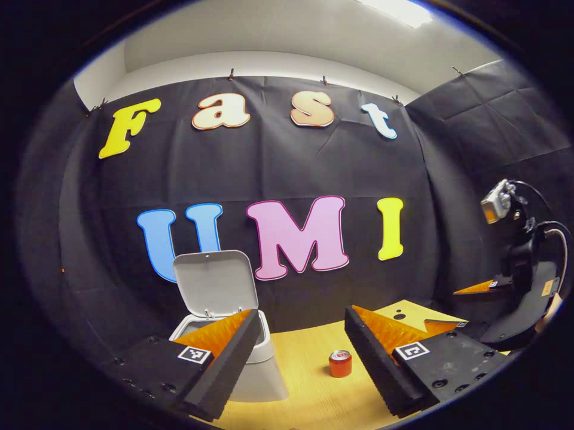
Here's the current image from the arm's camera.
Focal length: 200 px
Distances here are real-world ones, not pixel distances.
| pixel [378, 187] to pixel [324, 312] straight line | 64.9 centimetres |
| camera depth of pixel [324, 312] | 70.6 centimetres |
| pixel [311, 194] observed depth | 69.8 centimetres |
